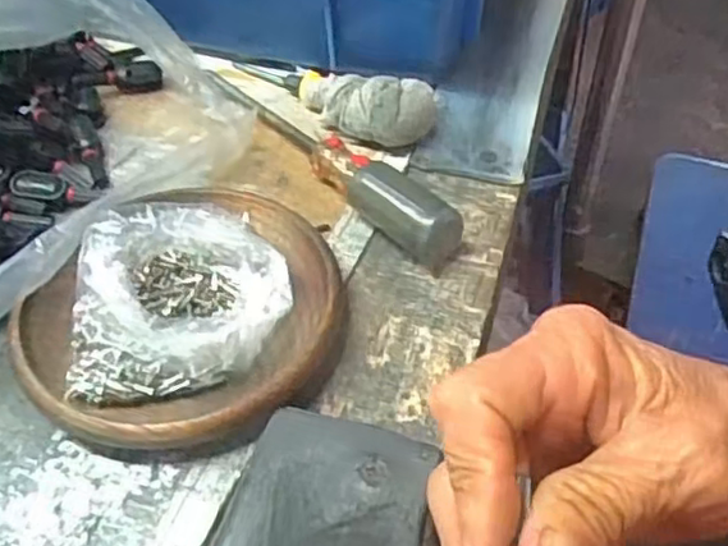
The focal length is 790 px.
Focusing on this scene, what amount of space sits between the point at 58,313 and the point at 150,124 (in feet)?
0.420

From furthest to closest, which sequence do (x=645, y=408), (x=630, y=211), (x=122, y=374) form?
1. (x=630, y=211)
2. (x=122, y=374)
3. (x=645, y=408)

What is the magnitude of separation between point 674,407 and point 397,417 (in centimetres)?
10.4

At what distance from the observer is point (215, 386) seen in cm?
27.3

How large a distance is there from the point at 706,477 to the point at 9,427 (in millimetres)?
221

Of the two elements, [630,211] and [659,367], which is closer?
[659,367]

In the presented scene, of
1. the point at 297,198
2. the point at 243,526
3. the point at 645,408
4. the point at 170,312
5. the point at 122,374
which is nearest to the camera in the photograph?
the point at 645,408

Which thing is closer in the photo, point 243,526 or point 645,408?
point 645,408

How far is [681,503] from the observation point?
0.602ft

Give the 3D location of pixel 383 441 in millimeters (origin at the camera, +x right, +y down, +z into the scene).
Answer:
(6, 54, 257)

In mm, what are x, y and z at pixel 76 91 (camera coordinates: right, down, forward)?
(-142, -90, 394)

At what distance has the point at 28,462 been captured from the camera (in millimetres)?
267

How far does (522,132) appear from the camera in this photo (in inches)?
14.47

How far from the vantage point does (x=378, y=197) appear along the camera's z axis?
0.329 m

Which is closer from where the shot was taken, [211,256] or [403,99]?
[211,256]

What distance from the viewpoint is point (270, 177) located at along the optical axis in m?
0.361

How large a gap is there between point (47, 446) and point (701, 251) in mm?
925

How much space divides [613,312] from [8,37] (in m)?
0.955

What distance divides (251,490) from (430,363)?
0.081 meters

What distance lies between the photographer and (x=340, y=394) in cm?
28.2

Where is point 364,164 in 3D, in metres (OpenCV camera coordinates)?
(0.000, -0.046, 0.337)

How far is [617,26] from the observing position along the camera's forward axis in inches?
56.55

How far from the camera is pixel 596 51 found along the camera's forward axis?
4.625 feet
